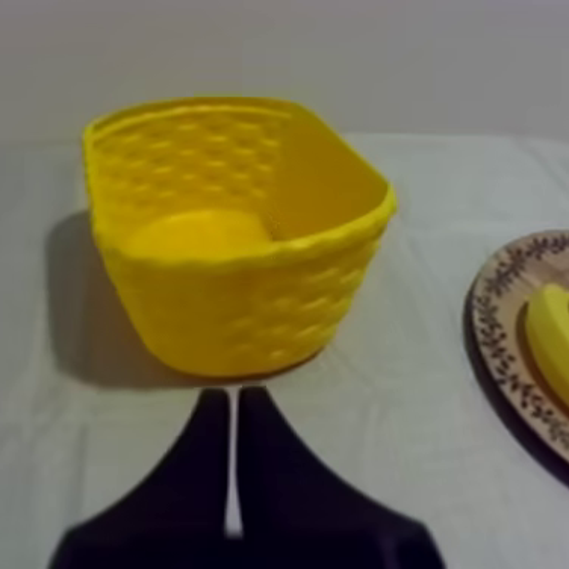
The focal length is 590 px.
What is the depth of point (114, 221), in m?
0.490
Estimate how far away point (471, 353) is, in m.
0.408
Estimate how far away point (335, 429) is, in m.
0.359
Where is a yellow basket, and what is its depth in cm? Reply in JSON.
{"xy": [236, 310], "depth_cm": 33.8}
